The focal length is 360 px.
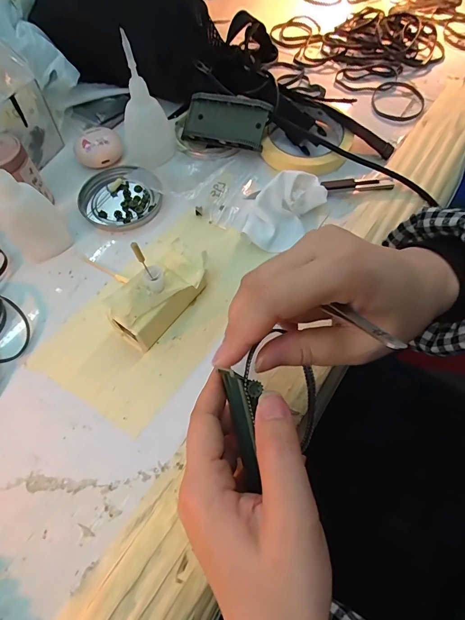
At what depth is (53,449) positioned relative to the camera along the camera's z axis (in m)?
0.244

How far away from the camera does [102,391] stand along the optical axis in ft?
0.856

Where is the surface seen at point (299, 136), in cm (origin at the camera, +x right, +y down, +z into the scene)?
(7.0, -18.3, 37.4)

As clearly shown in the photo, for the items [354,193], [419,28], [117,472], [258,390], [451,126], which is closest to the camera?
[258,390]

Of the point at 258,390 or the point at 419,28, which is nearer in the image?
the point at 258,390

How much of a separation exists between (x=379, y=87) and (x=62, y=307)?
0.442m

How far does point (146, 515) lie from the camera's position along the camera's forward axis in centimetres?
22.3

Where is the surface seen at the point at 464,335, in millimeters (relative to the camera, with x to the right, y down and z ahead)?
(142, 16, 218)

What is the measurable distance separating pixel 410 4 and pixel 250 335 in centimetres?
64.0

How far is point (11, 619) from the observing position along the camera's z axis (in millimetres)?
201

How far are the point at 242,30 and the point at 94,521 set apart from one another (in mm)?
526

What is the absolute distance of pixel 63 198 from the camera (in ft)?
1.150

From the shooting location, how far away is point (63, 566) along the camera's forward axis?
212mm

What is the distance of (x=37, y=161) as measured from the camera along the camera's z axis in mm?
371

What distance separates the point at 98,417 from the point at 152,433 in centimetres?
4.1

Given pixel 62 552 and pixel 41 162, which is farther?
pixel 41 162

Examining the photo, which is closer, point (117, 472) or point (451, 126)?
point (117, 472)

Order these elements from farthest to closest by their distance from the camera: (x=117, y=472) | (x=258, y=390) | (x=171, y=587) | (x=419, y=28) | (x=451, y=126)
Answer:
(x=419, y=28) > (x=451, y=126) > (x=117, y=472) > (x=171, y=587) > (x=258, y=390)

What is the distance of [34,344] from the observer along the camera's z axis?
281 millimetres

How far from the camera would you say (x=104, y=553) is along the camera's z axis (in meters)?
0.215

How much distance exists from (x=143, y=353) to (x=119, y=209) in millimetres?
153

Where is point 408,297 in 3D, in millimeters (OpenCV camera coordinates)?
(88, -6, 179)

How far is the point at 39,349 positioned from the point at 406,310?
26.1cm
